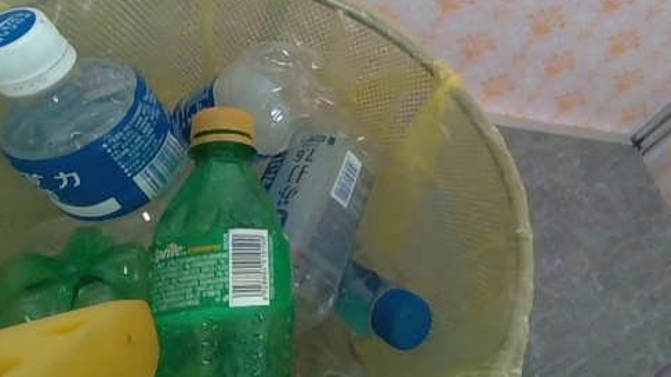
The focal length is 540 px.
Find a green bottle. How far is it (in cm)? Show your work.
Pixel: (225, 303)
Edges: (151, 281), (292, 281)
Size in the image = 292 − 151 = 141 px
Physical size ≈ 5.6 cm
Depth = focal length × physical size ÷ size in the image = 540 × 5.6 ÷ 141 = 21.4 cm
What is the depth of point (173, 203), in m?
0.242
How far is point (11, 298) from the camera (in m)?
0.214
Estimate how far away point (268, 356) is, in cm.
21.7
